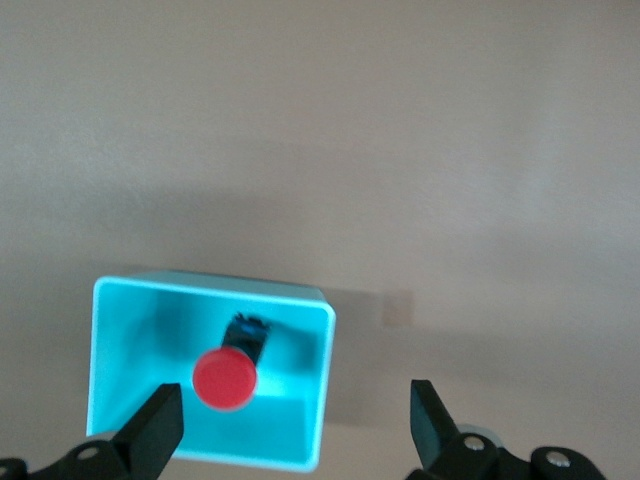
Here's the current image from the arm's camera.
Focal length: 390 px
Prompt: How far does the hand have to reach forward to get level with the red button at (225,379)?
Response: 2.2 inches

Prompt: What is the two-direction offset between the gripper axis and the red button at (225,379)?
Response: 1.8 inches to the left, 0.8 inches down

